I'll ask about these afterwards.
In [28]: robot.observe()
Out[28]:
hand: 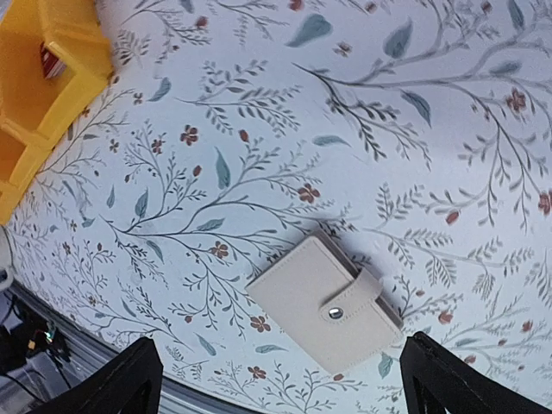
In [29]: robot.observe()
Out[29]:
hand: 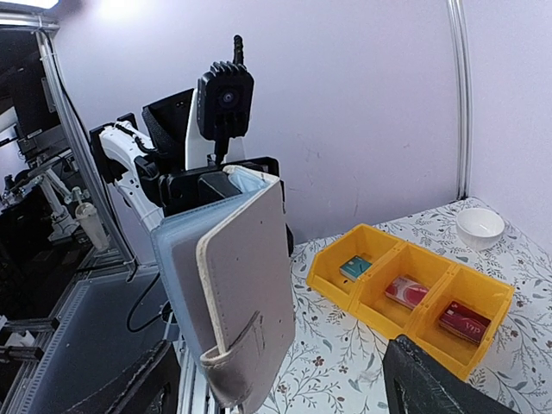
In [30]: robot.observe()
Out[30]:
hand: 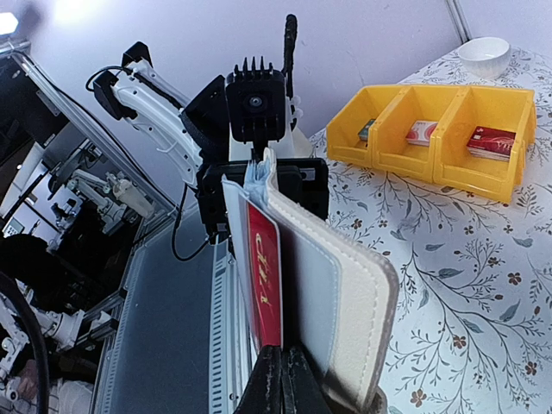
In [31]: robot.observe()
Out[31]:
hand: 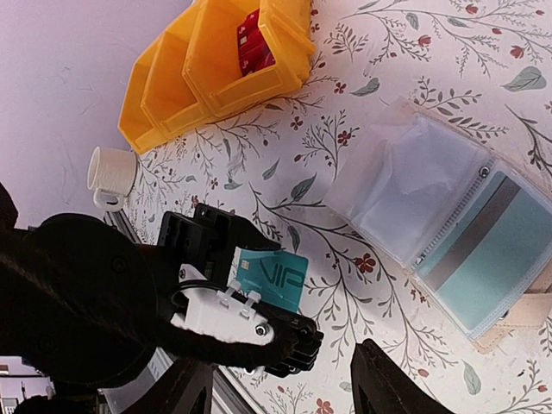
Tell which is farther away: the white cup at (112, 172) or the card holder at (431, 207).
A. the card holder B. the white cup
B
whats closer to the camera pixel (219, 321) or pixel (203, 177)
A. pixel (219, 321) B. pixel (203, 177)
A
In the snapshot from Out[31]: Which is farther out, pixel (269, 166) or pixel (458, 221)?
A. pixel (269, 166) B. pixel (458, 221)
A
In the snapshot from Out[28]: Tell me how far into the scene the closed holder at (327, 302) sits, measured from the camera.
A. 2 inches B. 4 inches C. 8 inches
C
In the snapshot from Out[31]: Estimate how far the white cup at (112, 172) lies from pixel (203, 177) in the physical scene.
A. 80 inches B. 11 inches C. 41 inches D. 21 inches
B
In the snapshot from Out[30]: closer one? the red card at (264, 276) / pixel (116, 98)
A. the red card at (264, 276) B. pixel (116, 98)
A
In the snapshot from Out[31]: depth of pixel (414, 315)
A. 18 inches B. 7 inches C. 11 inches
B
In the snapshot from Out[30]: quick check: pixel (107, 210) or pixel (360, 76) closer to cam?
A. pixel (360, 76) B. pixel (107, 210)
A
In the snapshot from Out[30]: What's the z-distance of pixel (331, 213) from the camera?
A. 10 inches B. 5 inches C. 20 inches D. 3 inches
C
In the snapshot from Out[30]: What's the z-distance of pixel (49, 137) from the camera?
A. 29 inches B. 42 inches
A
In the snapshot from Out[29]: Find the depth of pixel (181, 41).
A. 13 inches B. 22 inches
B
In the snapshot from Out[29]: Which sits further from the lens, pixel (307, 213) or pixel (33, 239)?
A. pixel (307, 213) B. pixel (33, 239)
B
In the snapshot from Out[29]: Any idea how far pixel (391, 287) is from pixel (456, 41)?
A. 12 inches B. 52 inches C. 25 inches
C
